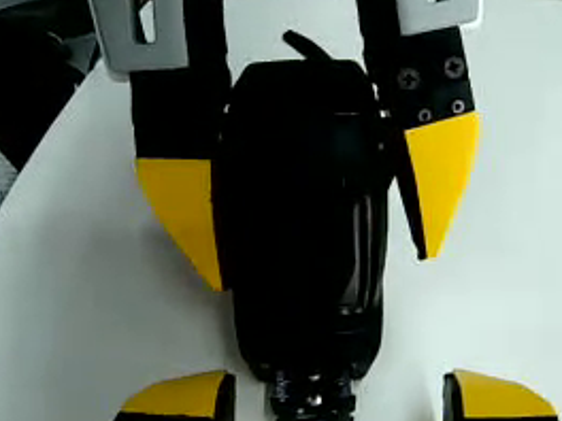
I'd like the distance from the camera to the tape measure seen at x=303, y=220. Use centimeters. 11.0 cm
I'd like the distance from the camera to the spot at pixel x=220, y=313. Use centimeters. 17.2 cm
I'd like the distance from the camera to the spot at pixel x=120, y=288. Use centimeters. 18.1 cm
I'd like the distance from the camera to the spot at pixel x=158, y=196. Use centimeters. 12.1 cm
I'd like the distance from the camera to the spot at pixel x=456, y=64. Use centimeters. 10.2 cm
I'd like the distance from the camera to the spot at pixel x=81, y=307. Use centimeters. 17.5 cm
